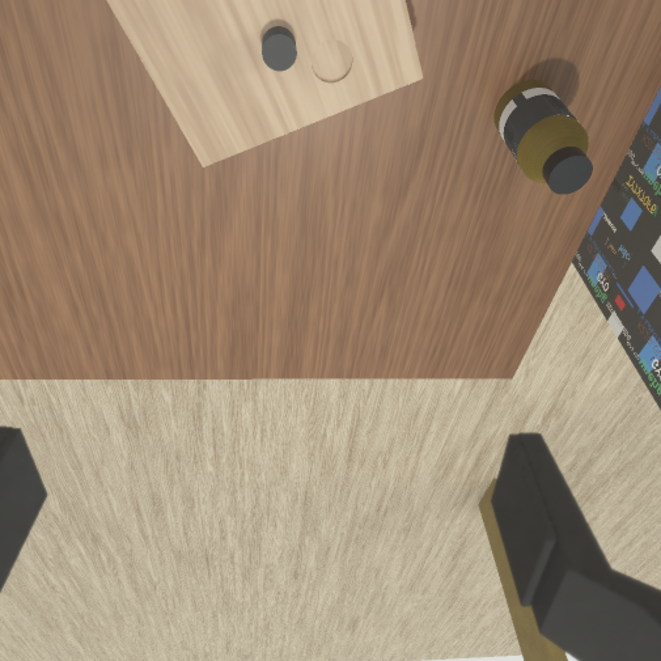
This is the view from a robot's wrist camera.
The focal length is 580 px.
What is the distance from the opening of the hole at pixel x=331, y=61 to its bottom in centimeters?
0.3 cm

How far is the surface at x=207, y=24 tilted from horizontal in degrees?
0°

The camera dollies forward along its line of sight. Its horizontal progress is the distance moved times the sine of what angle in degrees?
45°

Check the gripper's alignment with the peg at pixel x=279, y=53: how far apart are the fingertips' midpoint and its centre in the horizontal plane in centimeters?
4.4 cm

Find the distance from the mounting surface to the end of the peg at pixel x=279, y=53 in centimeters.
1.4 cm

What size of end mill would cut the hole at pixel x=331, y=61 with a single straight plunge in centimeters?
2.7 cm

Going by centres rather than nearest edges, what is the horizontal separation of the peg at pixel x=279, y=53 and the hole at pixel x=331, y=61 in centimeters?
3.6 cm

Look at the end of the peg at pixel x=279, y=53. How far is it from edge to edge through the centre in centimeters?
2.2 cm

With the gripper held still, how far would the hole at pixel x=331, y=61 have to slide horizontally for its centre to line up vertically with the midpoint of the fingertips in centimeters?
7.1 cm

